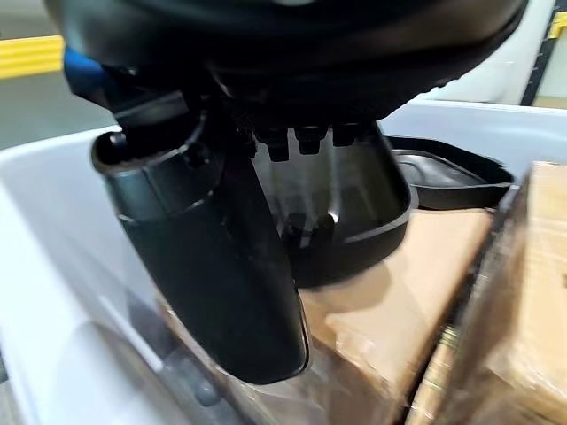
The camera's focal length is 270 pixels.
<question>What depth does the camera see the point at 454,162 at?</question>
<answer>about 328 millimetres</answer>
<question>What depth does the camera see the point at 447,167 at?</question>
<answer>about 329 millimetres</answer>
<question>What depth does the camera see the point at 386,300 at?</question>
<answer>about 187 millimetres</answer>
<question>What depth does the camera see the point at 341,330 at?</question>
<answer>about 171 millimetres</answer>
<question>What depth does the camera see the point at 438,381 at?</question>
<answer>about 149 millimetres</answer>
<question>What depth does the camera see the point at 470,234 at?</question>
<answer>about 250 millimetres</answer>
